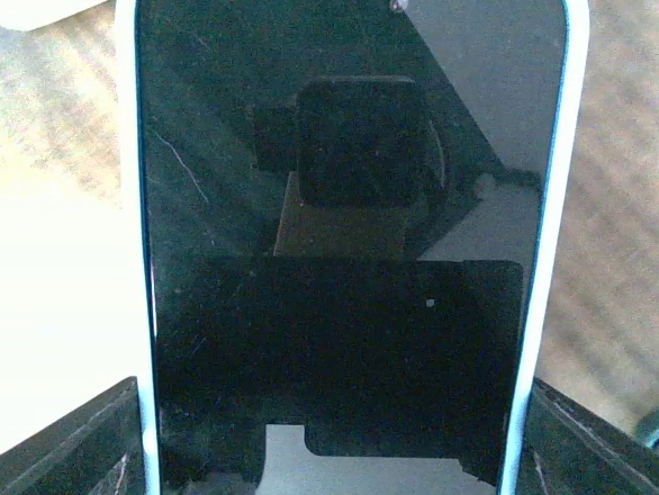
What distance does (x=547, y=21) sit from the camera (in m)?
0.066

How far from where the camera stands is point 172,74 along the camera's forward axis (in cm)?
6.9

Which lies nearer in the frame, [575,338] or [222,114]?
[222,114]

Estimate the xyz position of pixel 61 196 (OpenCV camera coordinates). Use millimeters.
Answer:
(-97, -18, 156)

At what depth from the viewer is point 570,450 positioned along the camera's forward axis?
0.069m

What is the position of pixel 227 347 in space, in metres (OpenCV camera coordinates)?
(-0.019, 0.018, 0.080)

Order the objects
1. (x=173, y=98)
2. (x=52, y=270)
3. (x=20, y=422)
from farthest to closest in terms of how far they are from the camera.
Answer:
(x=20, y=422) → (x=52, y=270) → (x=173, y=98)

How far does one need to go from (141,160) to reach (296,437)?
2.28 inches

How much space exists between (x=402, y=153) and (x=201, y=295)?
4.2 centimetres

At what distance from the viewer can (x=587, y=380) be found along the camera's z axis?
111 mm

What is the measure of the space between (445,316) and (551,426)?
2.5cm

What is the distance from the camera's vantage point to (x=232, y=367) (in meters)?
0.081

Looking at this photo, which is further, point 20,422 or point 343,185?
point 20,422

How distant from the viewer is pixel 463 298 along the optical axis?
0.077 m

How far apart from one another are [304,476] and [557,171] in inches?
2.86

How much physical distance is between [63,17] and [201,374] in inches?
5.11

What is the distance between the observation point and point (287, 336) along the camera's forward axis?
79 millimetres

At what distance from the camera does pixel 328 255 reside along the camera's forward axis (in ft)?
0.249

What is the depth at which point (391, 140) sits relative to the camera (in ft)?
0.234

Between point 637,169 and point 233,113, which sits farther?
point 637,169

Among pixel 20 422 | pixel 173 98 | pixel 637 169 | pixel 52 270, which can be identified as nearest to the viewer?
pixel 173 98

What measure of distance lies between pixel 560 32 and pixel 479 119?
1.7cm

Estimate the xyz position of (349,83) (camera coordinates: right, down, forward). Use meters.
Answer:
(0.003, -0.026, 0.069)
